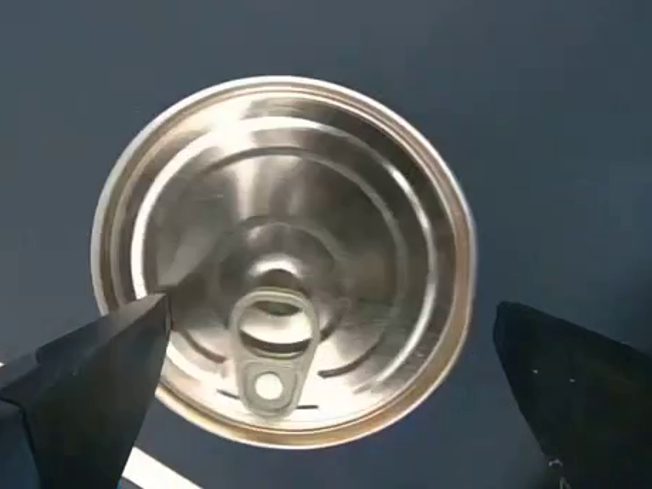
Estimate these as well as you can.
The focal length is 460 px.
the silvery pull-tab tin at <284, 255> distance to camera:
103 mm
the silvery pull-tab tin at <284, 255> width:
86 mm
